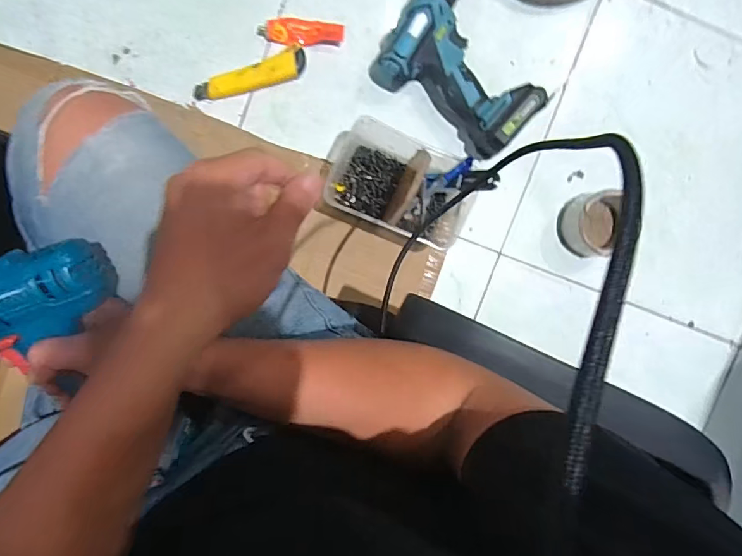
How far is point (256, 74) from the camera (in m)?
0.61
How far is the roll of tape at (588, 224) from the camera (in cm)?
65.9
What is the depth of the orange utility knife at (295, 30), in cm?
62.5
